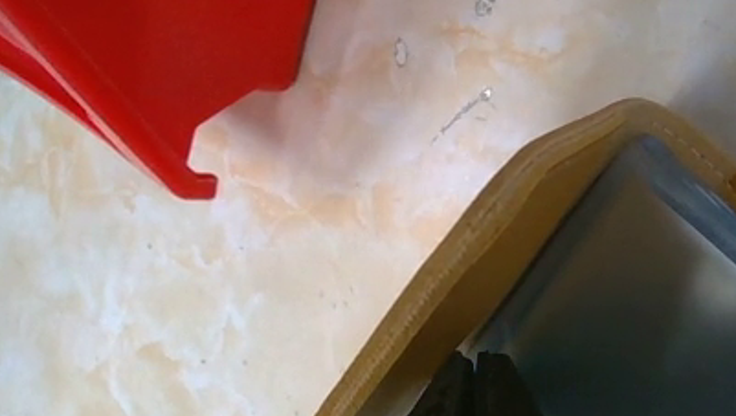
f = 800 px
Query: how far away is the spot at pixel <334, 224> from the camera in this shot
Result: Maybe 19 cm.
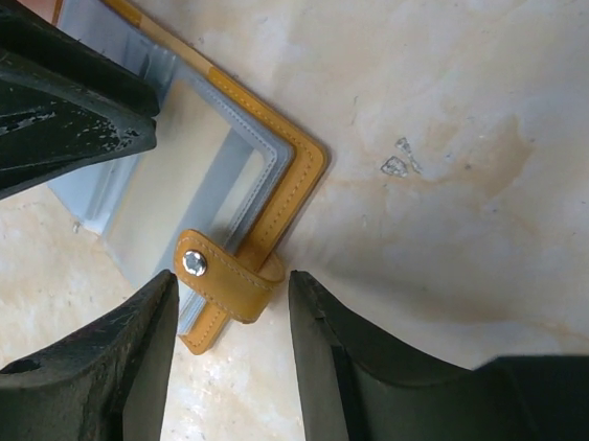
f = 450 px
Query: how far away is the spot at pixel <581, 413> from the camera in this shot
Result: Maybe 3 cm.
